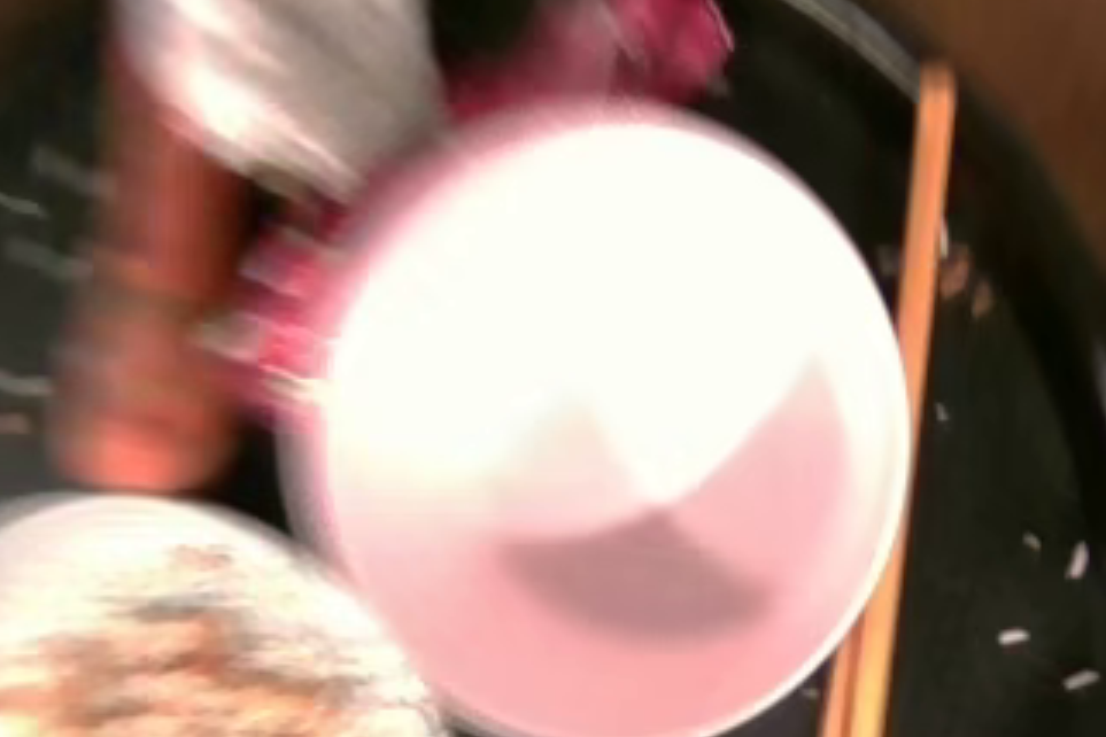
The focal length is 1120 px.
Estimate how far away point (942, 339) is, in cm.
24.4
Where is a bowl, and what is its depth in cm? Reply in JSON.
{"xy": [597, 445], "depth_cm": 26.3}
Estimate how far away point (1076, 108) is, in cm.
24.2
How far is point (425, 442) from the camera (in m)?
0.246
